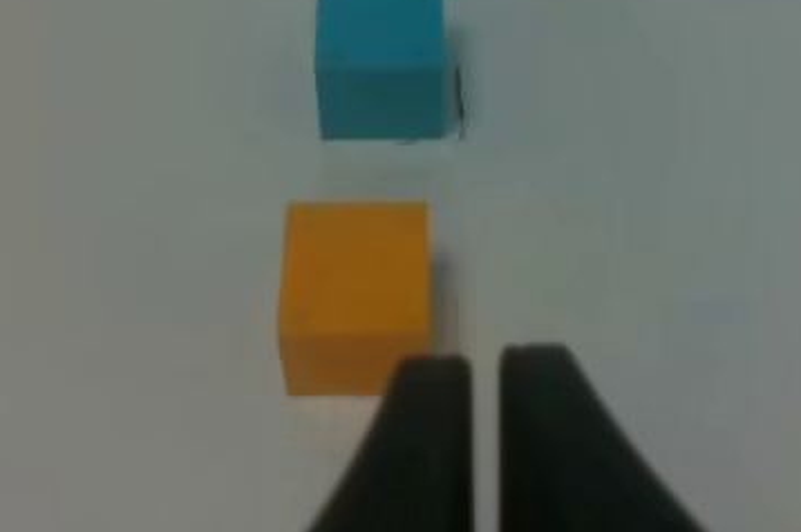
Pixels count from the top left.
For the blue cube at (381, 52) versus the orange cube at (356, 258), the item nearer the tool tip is the orange cube.
